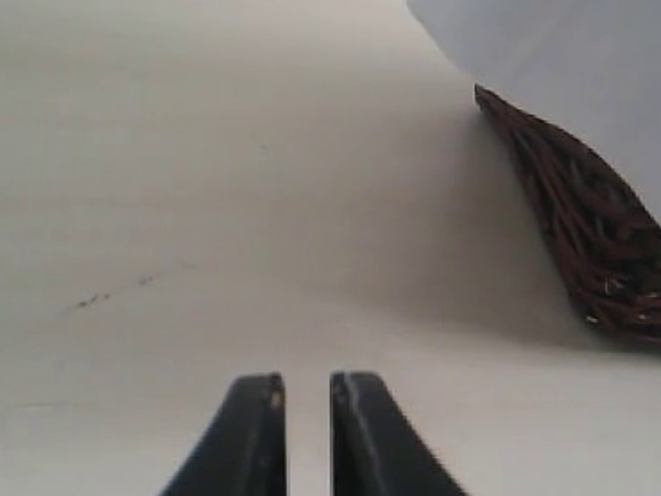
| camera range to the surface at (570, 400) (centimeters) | 34.4 |
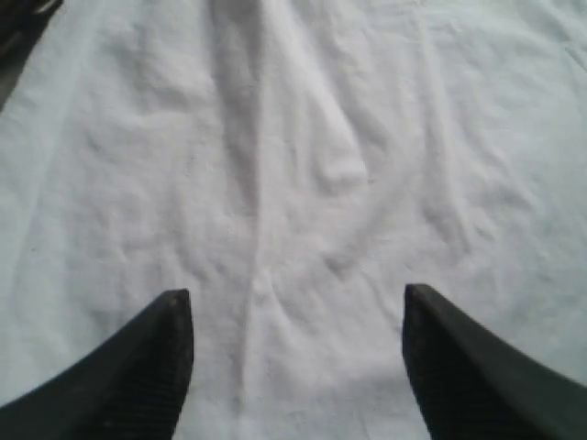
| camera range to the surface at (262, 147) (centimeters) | 23.6 |
